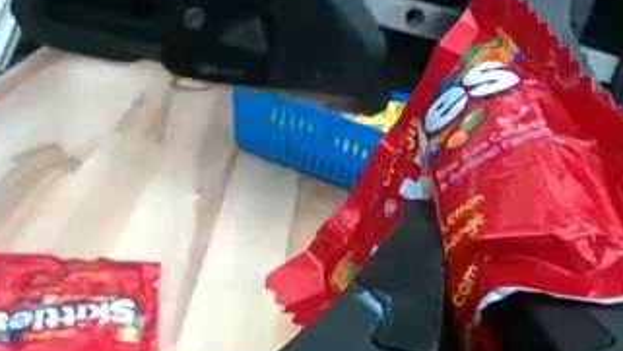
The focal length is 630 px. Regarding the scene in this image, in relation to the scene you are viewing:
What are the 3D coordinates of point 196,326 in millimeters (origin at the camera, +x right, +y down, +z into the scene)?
(-52, 71, 317)

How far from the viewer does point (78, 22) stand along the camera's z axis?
175mm

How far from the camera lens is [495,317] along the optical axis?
0.08 meters

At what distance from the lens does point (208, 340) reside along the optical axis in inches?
12.22

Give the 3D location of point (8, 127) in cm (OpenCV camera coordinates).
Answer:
(-19.5, -3.3, 44.4)

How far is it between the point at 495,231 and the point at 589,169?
16 mm

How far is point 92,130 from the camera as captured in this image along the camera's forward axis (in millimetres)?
463

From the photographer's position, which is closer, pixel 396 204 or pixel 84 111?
pixel 396 204

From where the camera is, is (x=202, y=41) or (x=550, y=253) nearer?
(x=550, y=253)

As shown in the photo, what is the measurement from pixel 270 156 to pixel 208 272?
140 millimetres

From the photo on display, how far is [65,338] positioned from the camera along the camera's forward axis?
287 mm

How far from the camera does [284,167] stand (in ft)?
1.56

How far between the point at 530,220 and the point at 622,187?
14 millimetres

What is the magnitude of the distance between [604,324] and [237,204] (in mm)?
364

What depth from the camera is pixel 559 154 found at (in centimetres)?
8.6

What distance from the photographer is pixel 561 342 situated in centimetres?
6.2

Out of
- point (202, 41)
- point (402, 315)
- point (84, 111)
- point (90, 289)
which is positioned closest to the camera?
point (402, 315)
